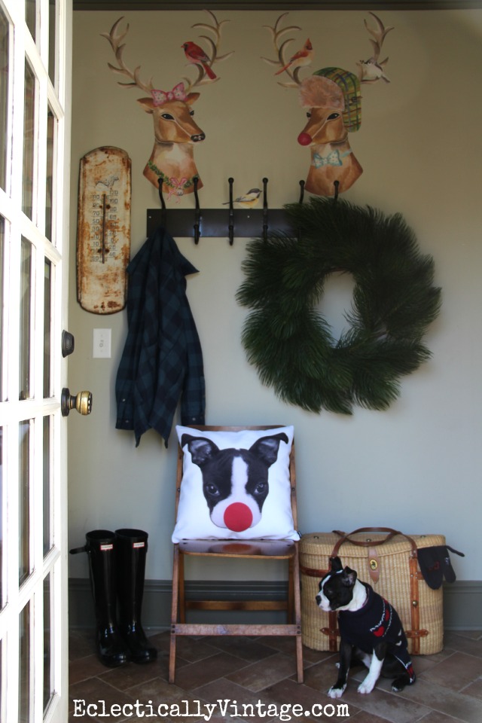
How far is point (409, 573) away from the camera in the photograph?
103 inches

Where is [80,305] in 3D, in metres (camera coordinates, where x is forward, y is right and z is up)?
(2.93, -0.71, 0.25)

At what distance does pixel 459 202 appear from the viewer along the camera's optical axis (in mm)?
2975

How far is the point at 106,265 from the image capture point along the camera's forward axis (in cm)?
293

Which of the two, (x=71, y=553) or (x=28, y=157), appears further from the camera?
(x=71, y=553)

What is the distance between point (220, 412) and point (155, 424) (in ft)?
1.05

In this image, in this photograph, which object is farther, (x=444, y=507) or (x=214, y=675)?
(x=444, y=507)

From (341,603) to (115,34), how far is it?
8.35 ft

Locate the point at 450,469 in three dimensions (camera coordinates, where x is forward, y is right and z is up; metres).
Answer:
(2.94, 0.93, -0.48)

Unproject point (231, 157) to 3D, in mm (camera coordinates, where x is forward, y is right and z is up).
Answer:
(2971, -42, 915)

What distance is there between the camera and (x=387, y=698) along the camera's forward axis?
227cm

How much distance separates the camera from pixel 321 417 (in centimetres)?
294

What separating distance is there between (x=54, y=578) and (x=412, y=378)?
6.21 ft

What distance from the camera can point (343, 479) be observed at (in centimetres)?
294

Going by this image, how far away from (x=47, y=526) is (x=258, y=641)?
1.57 metres

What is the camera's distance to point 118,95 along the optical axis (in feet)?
9.73

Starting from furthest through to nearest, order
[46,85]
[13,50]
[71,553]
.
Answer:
[71,553] → [46,85] → [13,50]

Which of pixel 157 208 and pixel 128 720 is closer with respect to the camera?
pixel 128 720

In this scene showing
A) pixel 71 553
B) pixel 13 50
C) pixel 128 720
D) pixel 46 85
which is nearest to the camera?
pixel 13 50

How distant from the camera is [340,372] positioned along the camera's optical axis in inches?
109

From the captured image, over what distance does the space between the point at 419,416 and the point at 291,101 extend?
4.98 feet

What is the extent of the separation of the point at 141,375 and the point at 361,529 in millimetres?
1112

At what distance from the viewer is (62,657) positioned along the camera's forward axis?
1.58 metres
